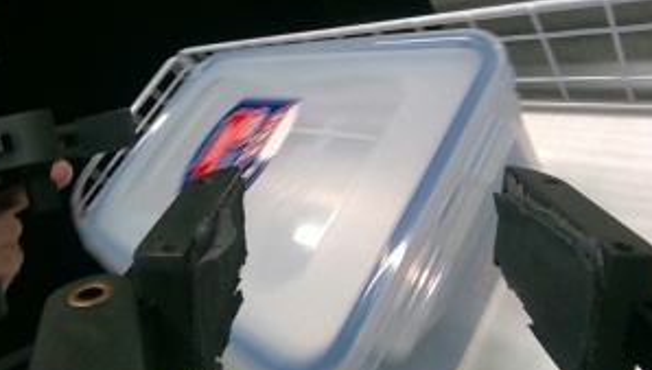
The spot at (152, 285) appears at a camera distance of 7.0 cm.
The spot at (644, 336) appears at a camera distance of 6.9 cm.
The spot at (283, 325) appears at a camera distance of 13.4 cm.
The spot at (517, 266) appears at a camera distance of 9.6 cm.
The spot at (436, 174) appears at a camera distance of 13.3 cm.
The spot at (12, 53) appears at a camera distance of 101.9 cm.
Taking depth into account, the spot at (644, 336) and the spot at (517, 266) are 2.8 cm apart.
